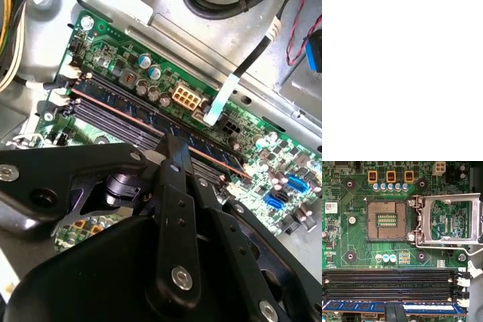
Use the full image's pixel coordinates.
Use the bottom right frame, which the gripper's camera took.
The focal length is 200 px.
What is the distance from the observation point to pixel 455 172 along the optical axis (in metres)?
0.216

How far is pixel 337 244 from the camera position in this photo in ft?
0.676

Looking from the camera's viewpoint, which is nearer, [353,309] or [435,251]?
[353,309]

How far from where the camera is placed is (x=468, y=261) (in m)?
0.231

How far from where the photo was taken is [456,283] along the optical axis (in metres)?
0.208

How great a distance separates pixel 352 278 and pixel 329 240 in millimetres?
47

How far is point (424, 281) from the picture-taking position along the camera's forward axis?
21.3 cm

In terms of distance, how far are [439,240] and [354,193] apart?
0.326 ft

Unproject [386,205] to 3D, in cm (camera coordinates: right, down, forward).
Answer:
(-1.7, -3.8, 20.9)

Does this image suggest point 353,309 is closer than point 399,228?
Yes

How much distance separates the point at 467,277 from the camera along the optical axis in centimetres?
20.3

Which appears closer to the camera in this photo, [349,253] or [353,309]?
[353,309]

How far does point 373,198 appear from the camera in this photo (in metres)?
0.209

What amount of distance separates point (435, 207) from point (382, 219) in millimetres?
56

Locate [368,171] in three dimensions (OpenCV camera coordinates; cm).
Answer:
(-3.5, -7.1, 20.4)

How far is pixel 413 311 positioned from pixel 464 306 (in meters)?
0.057

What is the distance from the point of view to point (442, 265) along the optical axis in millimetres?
219
